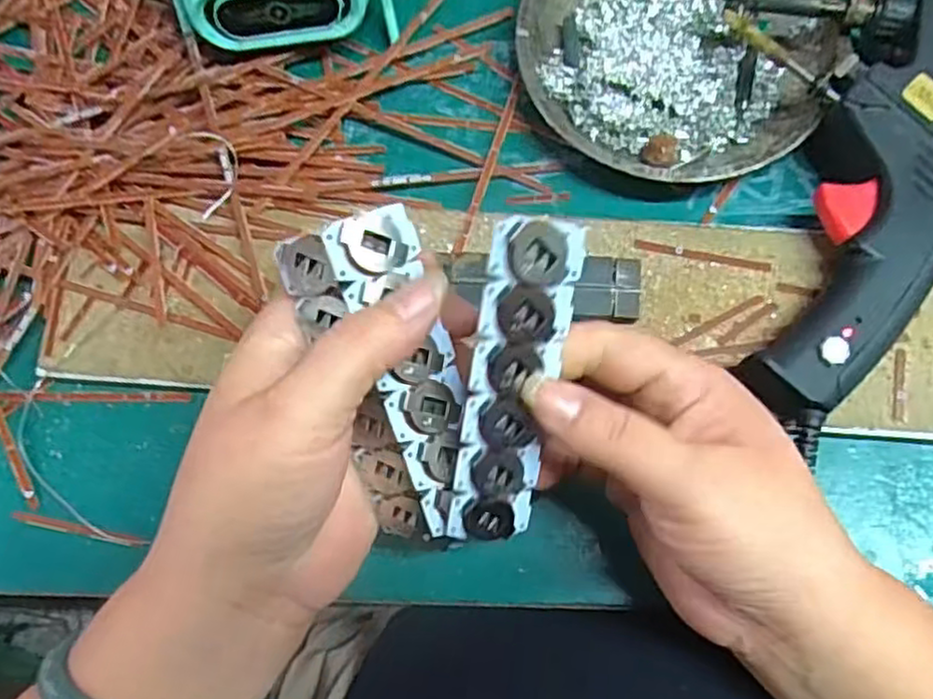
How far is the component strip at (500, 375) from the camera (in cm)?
22.4
